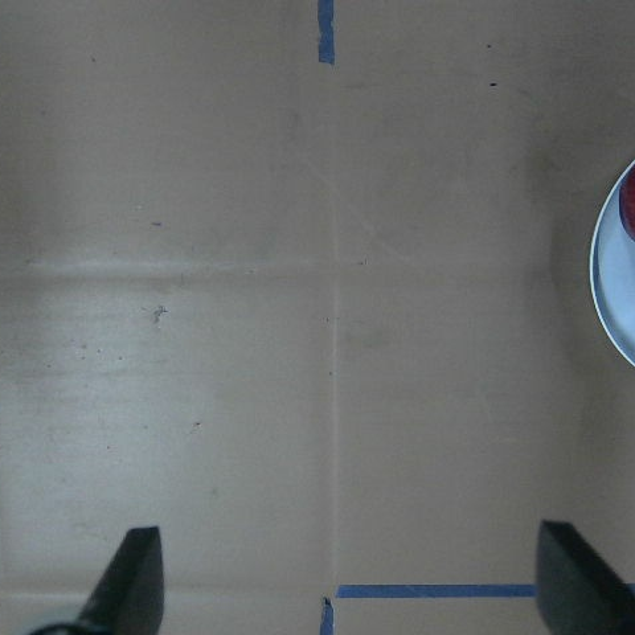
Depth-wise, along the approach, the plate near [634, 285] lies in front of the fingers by 0.26 meters.
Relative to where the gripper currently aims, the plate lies 0.21 meters right and 0.05 meters up.
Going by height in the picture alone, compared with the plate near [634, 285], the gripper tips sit lower.
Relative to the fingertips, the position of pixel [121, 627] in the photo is lower.
